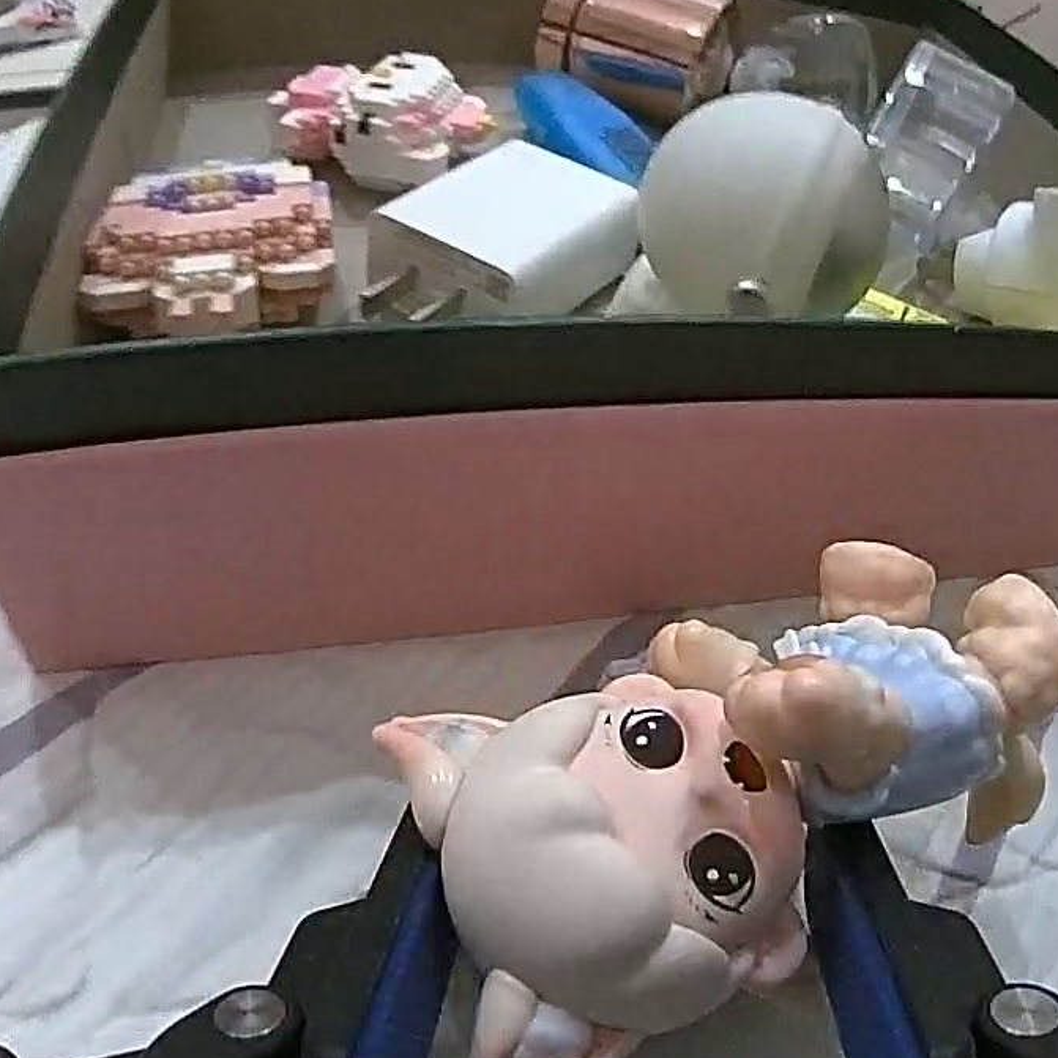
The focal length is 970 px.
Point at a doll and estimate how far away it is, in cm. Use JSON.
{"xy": [618, 838], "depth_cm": 9.6}
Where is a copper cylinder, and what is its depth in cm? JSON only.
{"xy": [645, 41], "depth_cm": 25.8}
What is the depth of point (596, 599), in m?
0.159
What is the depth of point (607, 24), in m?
0.258
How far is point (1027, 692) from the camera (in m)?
0.107
